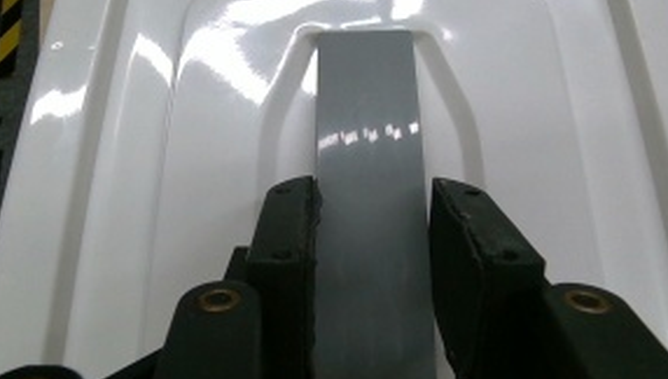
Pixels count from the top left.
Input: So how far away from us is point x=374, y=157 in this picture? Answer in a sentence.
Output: From the viewpoint of this photo, point x=374, y=157 is 11.3 centimeters away.
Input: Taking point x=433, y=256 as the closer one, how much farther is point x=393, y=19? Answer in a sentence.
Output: With point x=433, y=256 set to zero depth, point x=393, y=19 sits at 4.7 centimeters.
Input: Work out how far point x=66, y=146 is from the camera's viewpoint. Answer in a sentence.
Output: In camera coordinates, point x=66, y=146 has a depth of 11.5 centimeters.
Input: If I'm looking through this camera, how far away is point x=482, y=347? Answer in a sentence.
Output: The estimated depth of point x=482, y=347 from the camera is 7.6 centimeters.
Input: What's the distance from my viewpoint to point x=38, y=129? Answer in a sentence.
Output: The distance between the lens and point x=38, y=129 is 11.7 centimeters.
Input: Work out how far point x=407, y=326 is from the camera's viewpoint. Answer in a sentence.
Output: Point x=407, y=326 appears at a camera distance of 9.6 centimeters.
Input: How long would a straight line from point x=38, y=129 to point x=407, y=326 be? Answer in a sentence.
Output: The vector from point x=38, y=129 to point x=407, y=326 has a length of 9.4 centimeters.
